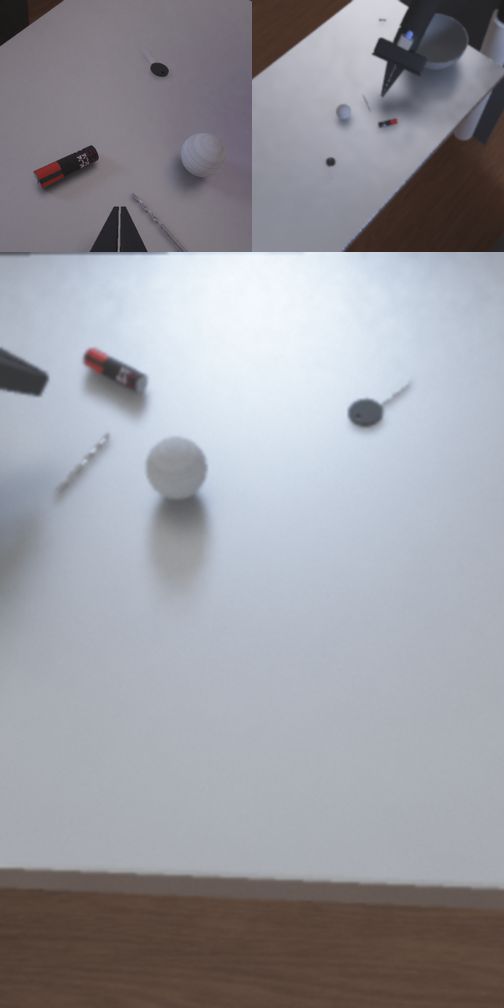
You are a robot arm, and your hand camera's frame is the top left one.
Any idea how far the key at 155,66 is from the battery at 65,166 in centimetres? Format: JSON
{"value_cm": 18.4}

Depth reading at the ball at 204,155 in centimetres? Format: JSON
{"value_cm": 20.4}

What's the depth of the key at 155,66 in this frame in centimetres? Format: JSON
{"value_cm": 31.8}

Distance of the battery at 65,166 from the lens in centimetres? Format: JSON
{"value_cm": 19.5}

